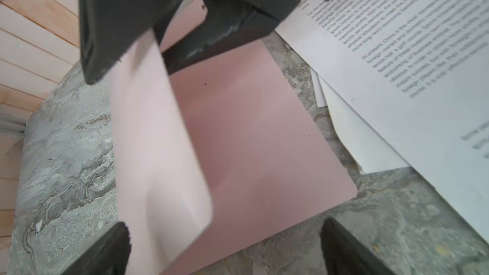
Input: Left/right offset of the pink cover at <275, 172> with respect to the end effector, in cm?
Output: right: 4.7
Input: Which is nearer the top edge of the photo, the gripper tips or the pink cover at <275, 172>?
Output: the pink cover at <275, 172>
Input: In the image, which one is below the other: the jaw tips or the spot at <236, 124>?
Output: the jaw tips
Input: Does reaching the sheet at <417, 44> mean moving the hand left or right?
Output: right
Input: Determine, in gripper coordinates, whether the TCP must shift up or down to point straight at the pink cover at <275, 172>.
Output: down
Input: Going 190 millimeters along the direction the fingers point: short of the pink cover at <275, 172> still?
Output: nope
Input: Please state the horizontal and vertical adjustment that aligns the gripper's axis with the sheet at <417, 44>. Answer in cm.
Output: right: 15.0 and up: 5.9
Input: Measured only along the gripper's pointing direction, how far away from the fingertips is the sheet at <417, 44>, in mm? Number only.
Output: 102
